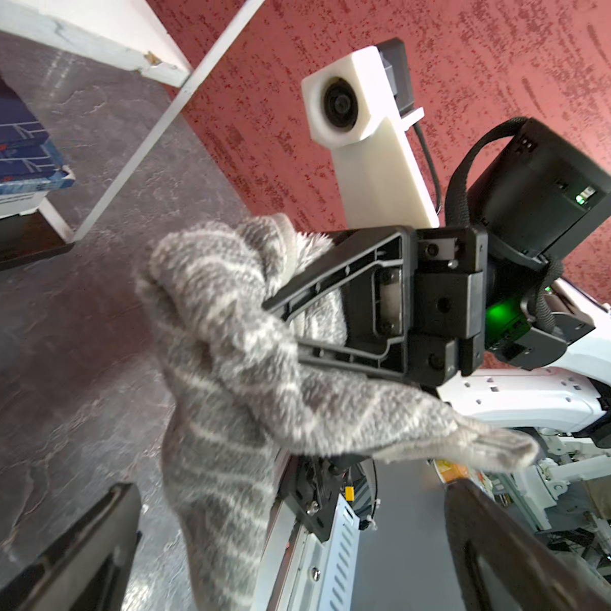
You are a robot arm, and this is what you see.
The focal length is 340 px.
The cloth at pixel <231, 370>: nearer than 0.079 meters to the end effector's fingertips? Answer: Yes
